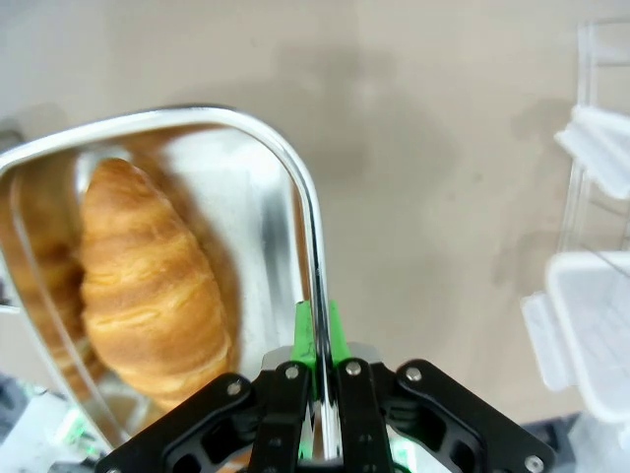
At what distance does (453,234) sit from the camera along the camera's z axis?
27.1 cm

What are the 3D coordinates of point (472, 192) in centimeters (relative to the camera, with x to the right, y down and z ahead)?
(12.1, -3.9, 25.7)

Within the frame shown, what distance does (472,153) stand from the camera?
24.7cm

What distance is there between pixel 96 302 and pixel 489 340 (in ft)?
1.056

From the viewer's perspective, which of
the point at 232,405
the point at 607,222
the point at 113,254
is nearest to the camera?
the point at 232,405

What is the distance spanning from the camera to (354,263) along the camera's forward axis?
0.932 feet

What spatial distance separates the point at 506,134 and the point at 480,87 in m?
0.041

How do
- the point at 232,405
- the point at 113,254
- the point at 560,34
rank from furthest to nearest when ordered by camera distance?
the point at 560,34 > the point at 113,254 > the point at 232,405

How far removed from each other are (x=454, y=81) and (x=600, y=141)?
114 mm

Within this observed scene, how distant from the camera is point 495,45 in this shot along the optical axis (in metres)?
0.214

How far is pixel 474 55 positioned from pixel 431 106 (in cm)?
5.4

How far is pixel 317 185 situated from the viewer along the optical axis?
0.262 m

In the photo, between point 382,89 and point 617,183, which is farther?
point 382,89

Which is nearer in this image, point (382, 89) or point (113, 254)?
point (113, 254)

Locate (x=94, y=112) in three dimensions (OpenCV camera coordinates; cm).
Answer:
(-18.3, -10.9, 24.5)

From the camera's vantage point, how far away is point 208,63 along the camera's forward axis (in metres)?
0.231

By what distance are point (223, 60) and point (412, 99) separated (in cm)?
13.9

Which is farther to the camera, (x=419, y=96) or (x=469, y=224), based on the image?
(x=469, y=224)

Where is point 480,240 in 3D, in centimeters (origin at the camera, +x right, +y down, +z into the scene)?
(13.5, -0.2, 27.2)

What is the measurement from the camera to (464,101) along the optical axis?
0.233 meters

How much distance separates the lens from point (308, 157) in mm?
255

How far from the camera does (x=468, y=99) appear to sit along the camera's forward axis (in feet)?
0.760

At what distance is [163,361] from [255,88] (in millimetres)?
192
